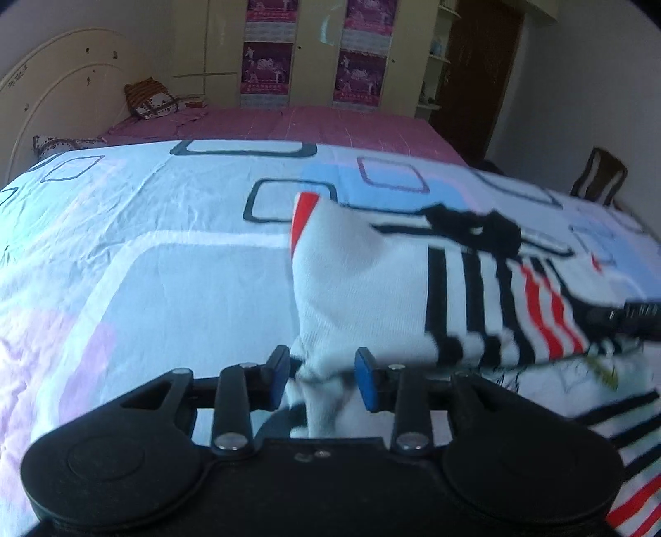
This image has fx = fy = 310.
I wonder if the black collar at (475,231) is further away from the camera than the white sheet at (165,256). Yes
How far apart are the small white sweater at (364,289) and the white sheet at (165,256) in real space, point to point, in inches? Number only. 6.9
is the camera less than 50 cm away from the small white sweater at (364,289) Yes
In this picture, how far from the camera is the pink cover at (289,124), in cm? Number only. 135.3
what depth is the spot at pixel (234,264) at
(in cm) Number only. 25.3
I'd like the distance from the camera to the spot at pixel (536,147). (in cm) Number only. 224.7
